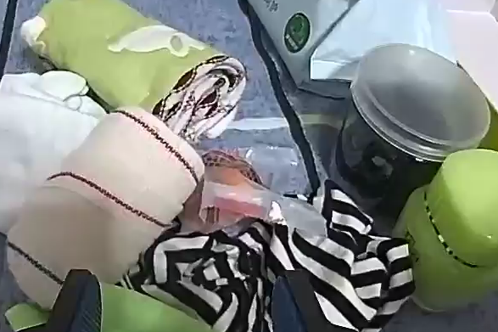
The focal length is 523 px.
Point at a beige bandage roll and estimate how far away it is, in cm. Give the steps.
Location: (116, 185)
Opposite edges: (21, 290), (174, 134)
Apparent size = √((174 − 21)² + (290 − 134)²) = 219 px
Actual size ≈ 8.0 cm
Distance from the camera = focal length × actual size ÷ apparent size = 523 × 8.0 ÷ 219 = 19.1 cm
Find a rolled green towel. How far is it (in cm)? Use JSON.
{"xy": [116, 41], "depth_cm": 24.2}
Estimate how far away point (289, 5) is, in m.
0.305
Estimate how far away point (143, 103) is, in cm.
21.9
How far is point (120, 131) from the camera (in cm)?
19.1
